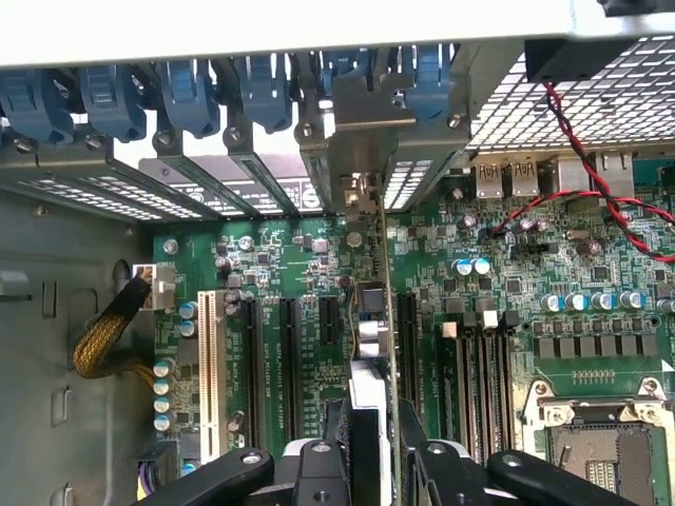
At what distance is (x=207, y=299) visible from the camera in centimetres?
21.0

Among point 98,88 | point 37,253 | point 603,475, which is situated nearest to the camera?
point 98,88

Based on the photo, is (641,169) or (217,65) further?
(641,169)

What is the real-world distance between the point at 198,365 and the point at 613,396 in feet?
0.715

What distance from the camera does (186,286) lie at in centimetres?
22.5

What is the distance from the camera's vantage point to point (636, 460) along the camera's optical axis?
0.209 meters

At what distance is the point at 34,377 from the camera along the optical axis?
0.493 ft

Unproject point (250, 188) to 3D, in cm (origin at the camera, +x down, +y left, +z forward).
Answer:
(-2.9, 3.5, 17.1)

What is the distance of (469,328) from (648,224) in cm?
11.4

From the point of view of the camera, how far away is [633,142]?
186 mm

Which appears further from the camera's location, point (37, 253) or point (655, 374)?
point (655, 374)

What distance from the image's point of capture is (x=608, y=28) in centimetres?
7.4

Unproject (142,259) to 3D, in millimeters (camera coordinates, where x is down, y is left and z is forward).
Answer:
(1, 107, 228)

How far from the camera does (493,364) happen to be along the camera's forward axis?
21.4 centimetres

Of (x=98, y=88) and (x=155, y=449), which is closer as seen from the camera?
(x=98, y=88)

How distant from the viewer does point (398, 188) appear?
6.46 inches

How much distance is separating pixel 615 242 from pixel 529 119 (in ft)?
0.359

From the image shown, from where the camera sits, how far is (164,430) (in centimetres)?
21.6

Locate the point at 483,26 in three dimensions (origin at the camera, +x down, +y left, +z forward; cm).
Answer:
(-4.1, -2.6, 7.3)

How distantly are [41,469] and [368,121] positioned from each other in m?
0.169

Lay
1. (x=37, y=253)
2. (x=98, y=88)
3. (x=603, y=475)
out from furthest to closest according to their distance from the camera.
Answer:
(x=603, y=475) > (x=37, y=253) > (x=98, y=88)

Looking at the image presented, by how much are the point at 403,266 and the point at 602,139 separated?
10.7 centimetres

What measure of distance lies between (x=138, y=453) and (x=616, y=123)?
0.268m
